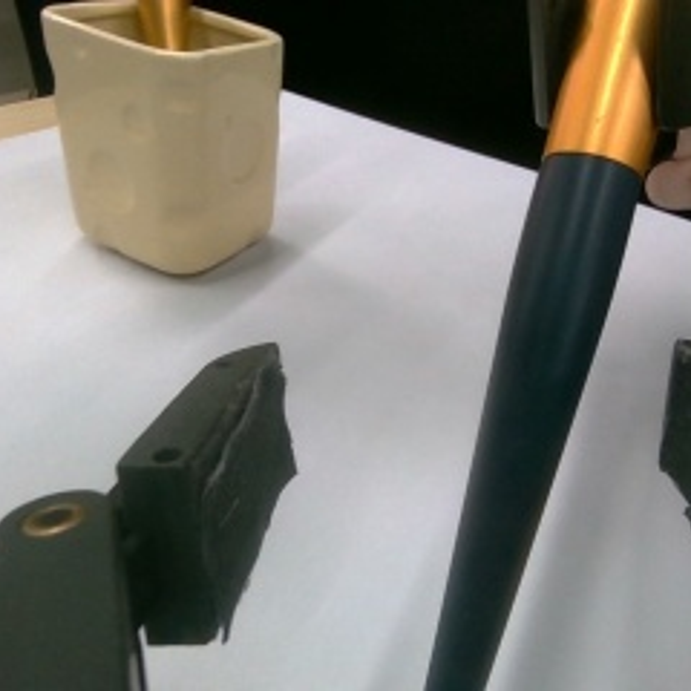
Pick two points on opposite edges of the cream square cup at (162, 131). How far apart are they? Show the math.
Actual size ~ 10.1 cm
Edges: (162, 50), (162, 269)
Size in pixels = 269 - 50 = 219 px
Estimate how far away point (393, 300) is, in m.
0.333
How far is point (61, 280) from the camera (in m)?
0.296
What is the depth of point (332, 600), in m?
0.193
